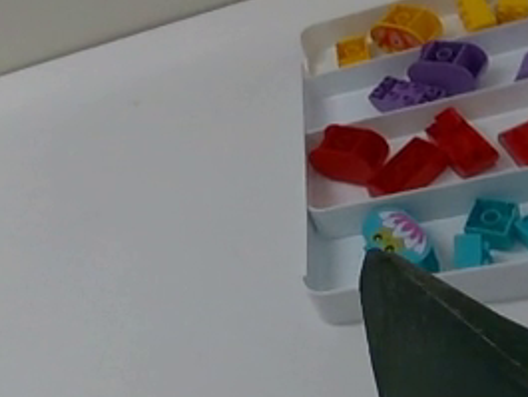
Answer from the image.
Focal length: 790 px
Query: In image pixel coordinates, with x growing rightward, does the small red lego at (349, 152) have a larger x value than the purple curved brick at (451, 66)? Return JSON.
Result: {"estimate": "no"}
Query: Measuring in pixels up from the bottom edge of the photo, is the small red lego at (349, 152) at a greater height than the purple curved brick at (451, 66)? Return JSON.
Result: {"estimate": "no"}
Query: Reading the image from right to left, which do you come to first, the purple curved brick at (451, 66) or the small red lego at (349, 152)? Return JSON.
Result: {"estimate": "the purple curved brick"}
